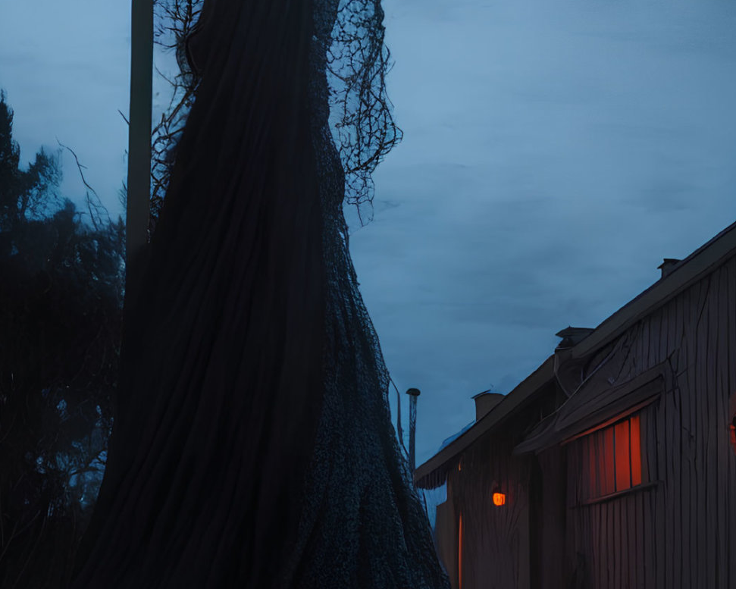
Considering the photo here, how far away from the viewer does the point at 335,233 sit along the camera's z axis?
1499 mm

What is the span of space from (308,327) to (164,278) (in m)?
0.29

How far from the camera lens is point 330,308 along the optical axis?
141 cm

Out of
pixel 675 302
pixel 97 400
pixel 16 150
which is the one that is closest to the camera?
pixel 97 400

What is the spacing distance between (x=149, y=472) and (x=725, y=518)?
433 centimetres

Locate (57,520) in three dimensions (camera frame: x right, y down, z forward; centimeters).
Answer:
(-73, 53, 187)

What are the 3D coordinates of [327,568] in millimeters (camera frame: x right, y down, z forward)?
(-61, 416, 1204)

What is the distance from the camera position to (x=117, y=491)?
1305 millimetres

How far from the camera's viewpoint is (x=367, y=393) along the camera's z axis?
138 cm

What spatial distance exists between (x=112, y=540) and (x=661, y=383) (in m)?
5.10

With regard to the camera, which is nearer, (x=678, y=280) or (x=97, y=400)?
(x=97, y=400)

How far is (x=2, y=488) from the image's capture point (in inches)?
76.1

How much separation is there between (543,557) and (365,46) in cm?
736

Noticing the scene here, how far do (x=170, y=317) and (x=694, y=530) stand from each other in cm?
463

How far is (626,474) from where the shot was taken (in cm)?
631

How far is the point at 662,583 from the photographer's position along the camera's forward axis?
5514mm

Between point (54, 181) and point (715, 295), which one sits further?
point (715, 295)

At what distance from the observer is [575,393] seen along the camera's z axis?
6.78 metres

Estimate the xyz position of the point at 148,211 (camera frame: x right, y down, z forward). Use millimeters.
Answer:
(-438, -165, 1585)

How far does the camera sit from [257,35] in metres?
1.57

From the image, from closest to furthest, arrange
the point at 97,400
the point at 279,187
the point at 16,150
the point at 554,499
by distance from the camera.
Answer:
the point at 279,187 → the point at 97,400 → the point at 16,150 → the point at 554,499

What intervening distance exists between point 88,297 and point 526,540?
22.8 ft
